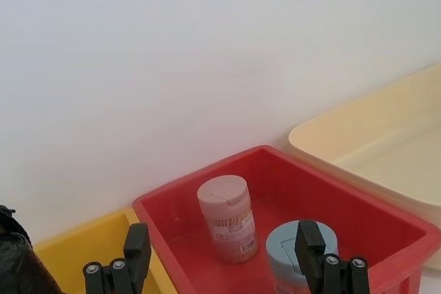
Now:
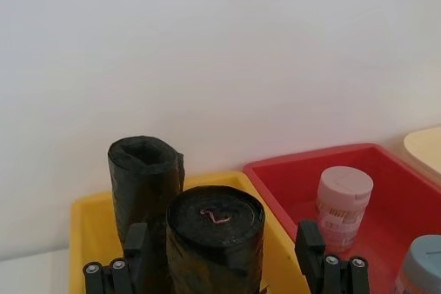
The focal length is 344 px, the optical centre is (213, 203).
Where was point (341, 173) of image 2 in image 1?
[217, 183]
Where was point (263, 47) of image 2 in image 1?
[103, 87]
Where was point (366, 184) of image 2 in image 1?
[239, 188]
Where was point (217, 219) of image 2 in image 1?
out of view
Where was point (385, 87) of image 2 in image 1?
[252, 91]
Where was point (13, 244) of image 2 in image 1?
out of view
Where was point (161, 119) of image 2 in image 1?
[21, 179]
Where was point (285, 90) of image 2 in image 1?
[145, 120]
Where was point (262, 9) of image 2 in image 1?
[86, 53]
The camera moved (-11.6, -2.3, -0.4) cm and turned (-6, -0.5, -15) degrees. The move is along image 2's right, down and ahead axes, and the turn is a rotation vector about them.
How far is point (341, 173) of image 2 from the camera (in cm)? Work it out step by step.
Match in image 1: (217, 183)
Lens distortion: small
Corrected for the turn = (217, 183) rotated by (6, 0.5, 15) degrees = (230, 149)
Shift in x = 230 - 341 = -111 px
Pixels from centre = 230 - 213 = 17 px
Depth = (focal length * move right - pixels from centre * move ahead) / shift = (344 * (-11.6) - 17 * (-0.4)) / (-111) = (-3990.4 - (-6.8)) / (-111) = -3983.6 / (-111) = 35.9 cm
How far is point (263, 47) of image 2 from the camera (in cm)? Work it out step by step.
Match in image 1: (103, 87)
Lens distortion: small
Corrected for the turn = (103, 87) rotated by (6, 0.5, 15) degrees = (141, 20)
Shift in x = 141 - 263 = -122 px
Pixels from centre = 141 - 213 = -72 px
Depth = (focal length * move right - pixels from centre * move ahead) / shift = (344 * (-11.6) - (-72) * (-0.4)) / (-122) = (-3990.4 - 28.8) / (-122) = -4019.2 / (-122) = 32.9 cm
